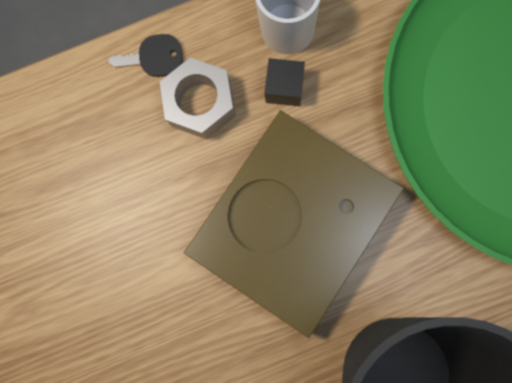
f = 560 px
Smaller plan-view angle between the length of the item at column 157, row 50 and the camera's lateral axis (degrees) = 6
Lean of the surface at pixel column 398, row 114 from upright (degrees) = 58
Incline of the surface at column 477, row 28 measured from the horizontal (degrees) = 0
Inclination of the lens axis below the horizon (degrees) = 83
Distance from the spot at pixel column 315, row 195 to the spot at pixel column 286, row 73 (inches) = 3
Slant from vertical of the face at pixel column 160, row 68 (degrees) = 90
